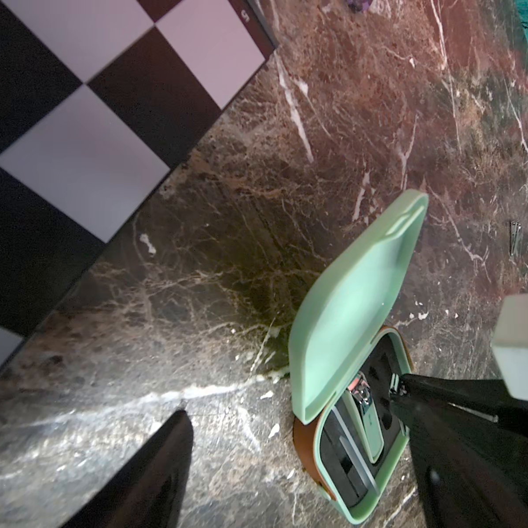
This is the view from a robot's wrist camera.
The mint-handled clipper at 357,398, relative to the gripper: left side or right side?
I'm going with right.
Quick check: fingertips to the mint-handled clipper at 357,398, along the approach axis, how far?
Something like 3.0 inches.
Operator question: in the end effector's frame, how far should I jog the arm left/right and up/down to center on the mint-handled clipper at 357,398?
Shift 1.6 inches right and 3.3 inches down.
